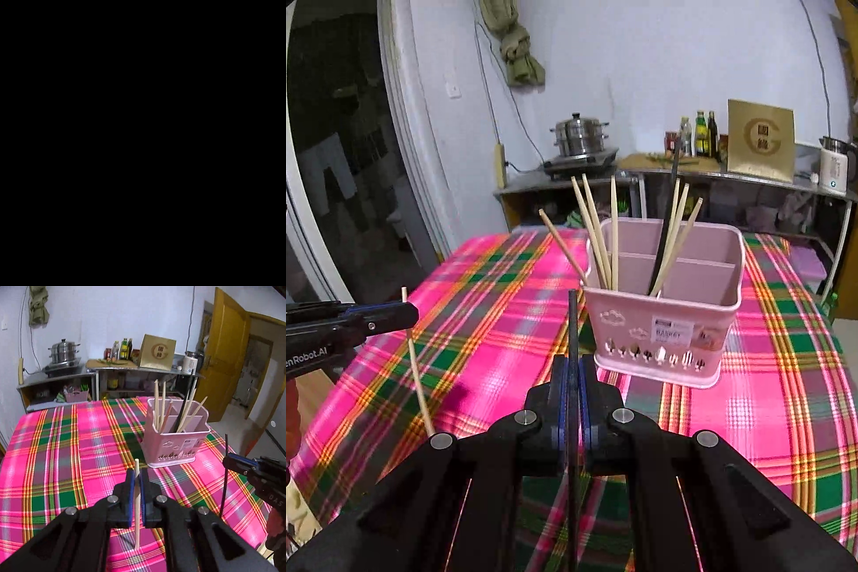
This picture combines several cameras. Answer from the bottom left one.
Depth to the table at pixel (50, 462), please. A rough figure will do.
Maybe 285 mm.
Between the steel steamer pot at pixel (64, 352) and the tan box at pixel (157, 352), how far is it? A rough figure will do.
The distance is about 813 mm.
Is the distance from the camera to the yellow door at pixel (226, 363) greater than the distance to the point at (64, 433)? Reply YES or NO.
YES.
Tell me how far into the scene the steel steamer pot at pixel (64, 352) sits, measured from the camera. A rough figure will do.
About 891 mm.
